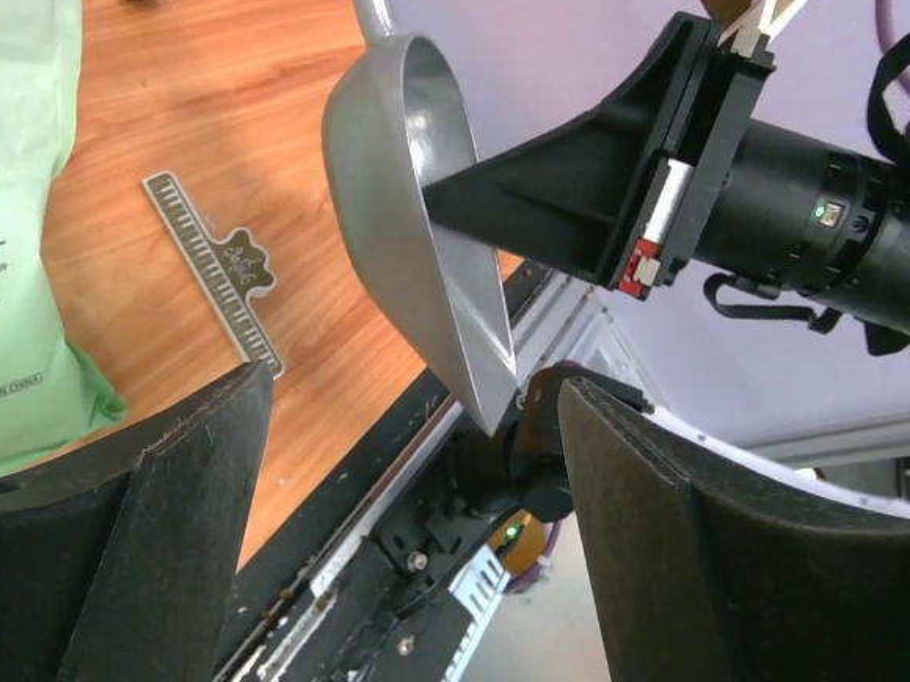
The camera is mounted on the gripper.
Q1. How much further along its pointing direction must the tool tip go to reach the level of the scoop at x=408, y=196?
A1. roughly 6.0 centimetres

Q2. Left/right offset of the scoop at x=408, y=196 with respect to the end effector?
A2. left: 0.3 centimetres

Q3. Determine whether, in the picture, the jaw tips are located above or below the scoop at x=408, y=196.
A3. below

